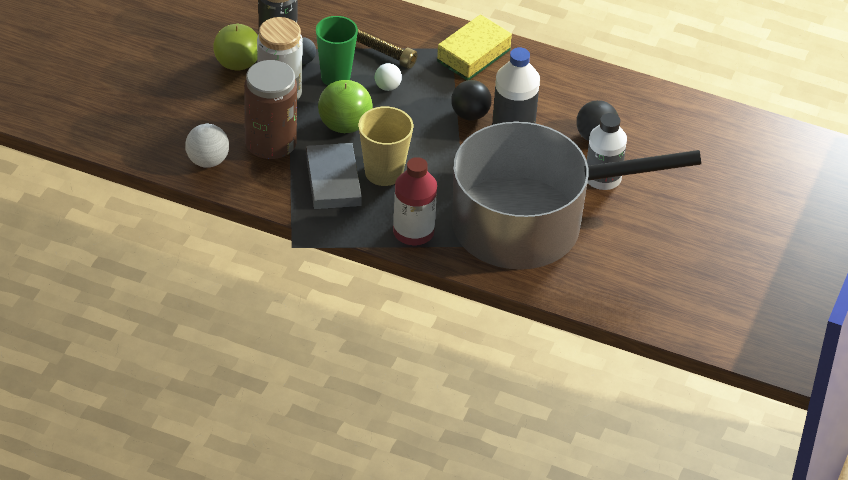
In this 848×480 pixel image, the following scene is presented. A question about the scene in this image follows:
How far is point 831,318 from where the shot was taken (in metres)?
3.587

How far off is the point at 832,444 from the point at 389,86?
902mm

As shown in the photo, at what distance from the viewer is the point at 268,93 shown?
3.904 m

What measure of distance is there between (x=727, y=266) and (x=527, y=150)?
13.79 inches

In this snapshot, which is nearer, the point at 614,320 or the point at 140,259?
the point at 614,320

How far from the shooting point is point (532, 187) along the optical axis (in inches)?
156.78

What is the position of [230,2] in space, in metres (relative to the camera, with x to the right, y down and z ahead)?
(-0.316, -0.388, 4.256)

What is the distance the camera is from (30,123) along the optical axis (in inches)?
159.07

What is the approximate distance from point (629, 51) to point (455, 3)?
0.376 metres

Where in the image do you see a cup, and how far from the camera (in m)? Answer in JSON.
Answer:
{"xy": [336, 47], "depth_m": 4.052}

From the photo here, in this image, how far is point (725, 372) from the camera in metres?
3.750

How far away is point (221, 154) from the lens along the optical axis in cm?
395.6

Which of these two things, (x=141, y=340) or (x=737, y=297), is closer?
(x=737, y=297)

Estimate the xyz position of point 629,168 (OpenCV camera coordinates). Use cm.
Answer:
(30.4, -10.6, 385.2)

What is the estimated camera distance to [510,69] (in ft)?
13.011

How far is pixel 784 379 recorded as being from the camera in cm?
374.0

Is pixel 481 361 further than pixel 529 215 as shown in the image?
Yes

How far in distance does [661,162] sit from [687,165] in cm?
3.9
